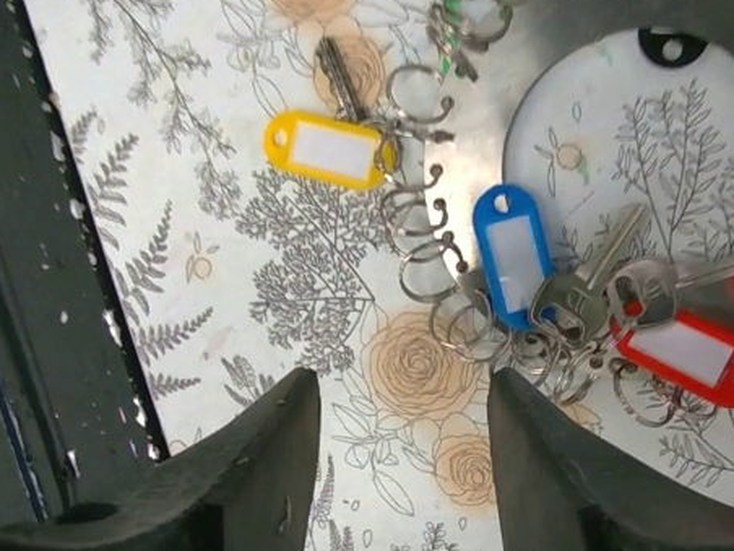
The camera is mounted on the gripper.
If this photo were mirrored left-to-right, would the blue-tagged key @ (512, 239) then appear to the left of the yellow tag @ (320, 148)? Yes
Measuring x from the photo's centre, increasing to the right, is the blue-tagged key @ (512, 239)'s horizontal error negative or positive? Positive
